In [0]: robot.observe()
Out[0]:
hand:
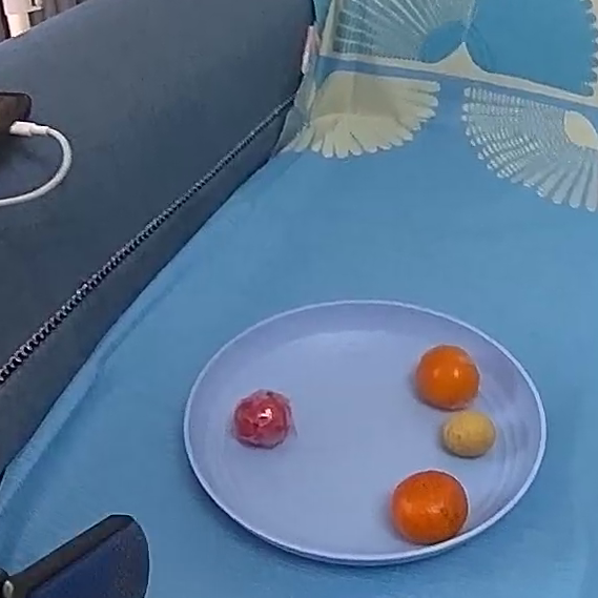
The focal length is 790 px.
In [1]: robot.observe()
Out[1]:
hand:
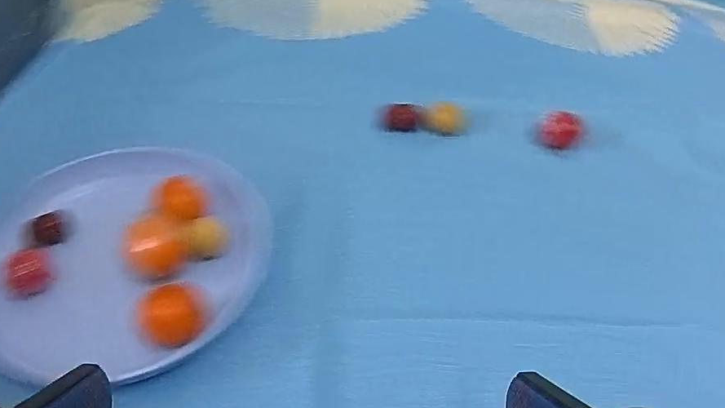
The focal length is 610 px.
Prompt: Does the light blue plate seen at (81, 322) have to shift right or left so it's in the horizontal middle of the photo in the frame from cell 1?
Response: right

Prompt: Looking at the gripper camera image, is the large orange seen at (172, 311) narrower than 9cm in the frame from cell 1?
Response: yes

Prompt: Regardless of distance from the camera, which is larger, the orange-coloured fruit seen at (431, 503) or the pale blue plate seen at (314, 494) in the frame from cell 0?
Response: pale blue plate

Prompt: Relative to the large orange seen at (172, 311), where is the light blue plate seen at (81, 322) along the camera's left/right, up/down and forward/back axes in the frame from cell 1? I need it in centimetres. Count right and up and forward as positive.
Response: -6.4, -1.2, 2.6

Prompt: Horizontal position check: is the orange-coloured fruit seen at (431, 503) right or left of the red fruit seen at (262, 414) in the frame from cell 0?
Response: right

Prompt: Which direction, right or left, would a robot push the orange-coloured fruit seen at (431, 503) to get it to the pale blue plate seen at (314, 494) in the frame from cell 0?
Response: left

